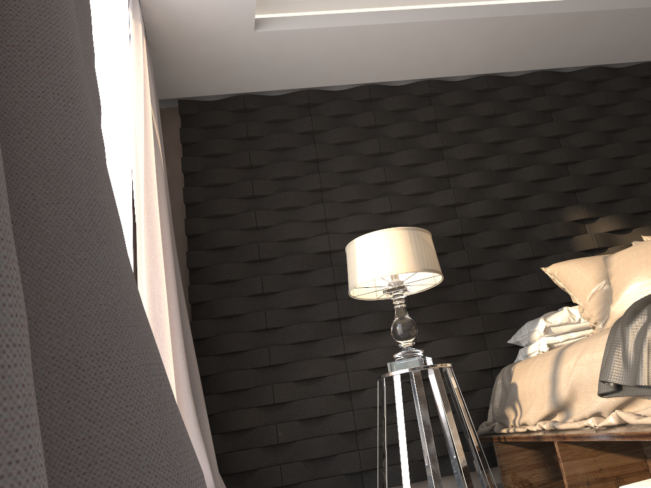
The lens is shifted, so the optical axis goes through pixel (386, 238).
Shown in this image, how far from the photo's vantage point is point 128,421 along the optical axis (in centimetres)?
35

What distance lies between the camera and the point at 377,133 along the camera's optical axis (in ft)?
11.7

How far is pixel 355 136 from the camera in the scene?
3498 millimetres

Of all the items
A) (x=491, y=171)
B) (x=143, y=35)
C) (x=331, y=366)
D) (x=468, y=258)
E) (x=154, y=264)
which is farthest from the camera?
(x=491, y=171)

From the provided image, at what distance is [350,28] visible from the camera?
10.2 ft

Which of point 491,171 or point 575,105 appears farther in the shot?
point 575,105

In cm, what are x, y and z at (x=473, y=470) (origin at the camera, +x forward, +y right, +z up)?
(289, 45, -120)

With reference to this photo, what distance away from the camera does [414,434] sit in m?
2.94

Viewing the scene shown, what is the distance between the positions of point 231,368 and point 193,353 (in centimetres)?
34

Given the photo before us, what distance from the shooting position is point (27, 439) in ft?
0.70

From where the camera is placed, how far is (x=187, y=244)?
126 inches

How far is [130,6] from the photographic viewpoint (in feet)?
8.27

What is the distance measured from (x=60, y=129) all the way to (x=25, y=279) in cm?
11

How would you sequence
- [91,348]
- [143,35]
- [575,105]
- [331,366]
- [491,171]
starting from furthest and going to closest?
[575,105]
[491,171]
[331,366]
[143,35]
[91,348]

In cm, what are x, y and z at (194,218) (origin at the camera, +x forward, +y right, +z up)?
(321, -111, 11)

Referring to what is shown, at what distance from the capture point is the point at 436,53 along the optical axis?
346cm

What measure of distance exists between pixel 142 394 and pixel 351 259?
2.28 m

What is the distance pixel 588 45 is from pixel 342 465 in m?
2.98

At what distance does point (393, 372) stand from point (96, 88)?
6.59ft

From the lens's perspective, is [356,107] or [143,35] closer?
[143,35]

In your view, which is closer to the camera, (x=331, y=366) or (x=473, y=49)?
(x=331, y=366)

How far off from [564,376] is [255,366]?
1.63 m

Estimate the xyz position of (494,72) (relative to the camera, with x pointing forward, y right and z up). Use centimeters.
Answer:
(376, 73, 112)
